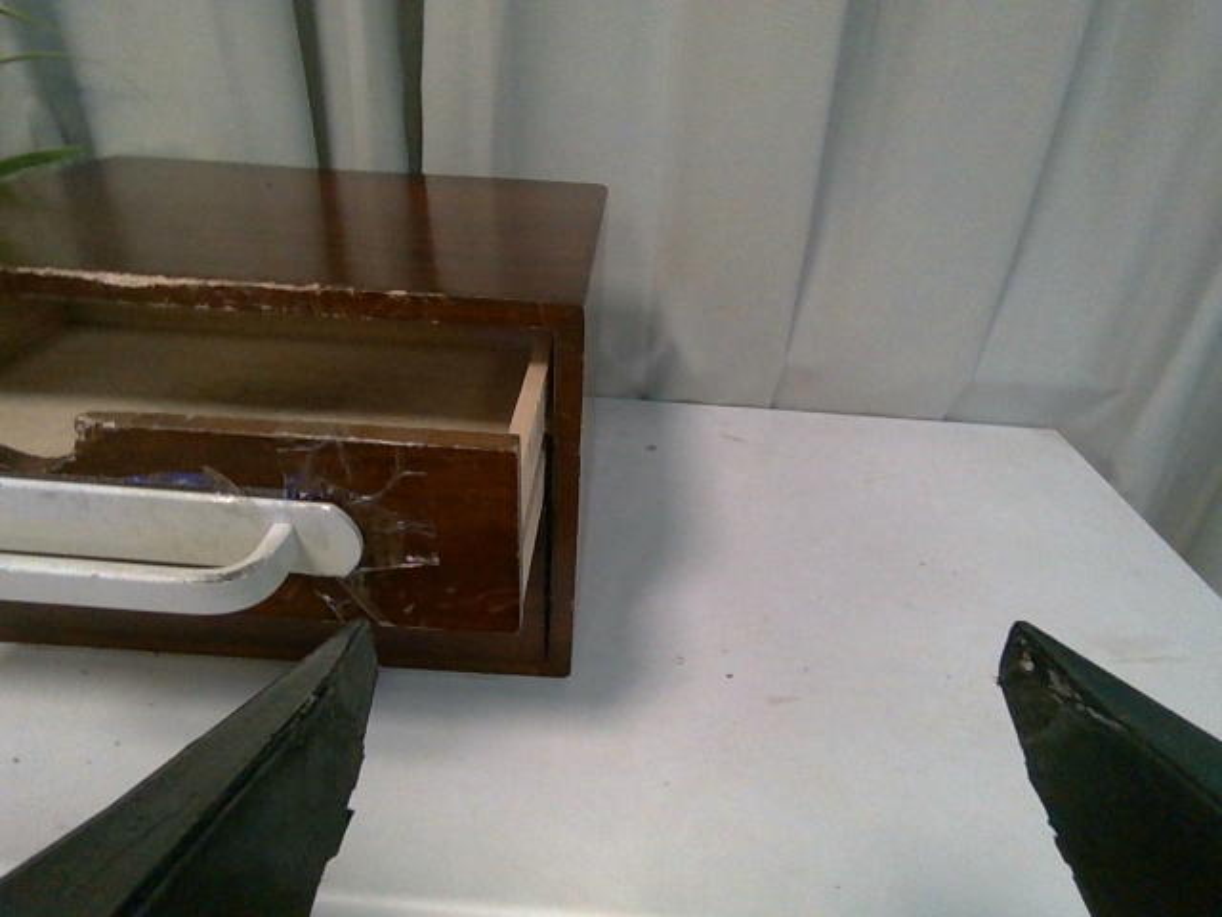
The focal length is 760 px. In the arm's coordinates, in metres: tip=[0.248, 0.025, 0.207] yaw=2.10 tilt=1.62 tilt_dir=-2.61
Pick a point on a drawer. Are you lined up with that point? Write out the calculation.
Drawer: at (442, 526)
Going straight down, the gripper lands: below the picture
Gap right in the picture: about -0.062 m
Gap up in the picture: about 0.134 m
Picture right, in the arm's axes = (cos(yaw), sin(yaw)) = (cos(2.10), sin(2.10)) = (-0.505, 0.863)
Picture up, in the arm's axes = (-sin(yaw), cos(yaw)) = (-0.863, -0.505)
Move = gap right * picture right + gap up * picture up = -0.062 * (-0.505, 0.863) + 0.134 * (-0.863, -0.505) = (-0.084, -0.121) m
Target = tip + move = (0.248, 0.025) + (-0.084, -0.121) = (0.164, -0.096) m
Distance to move = sqrt((-0.084)^2 + (-0.121)^2) = 0.147 m
Lined up (within 0.02 m)? 0.147 >= 0.02, so no
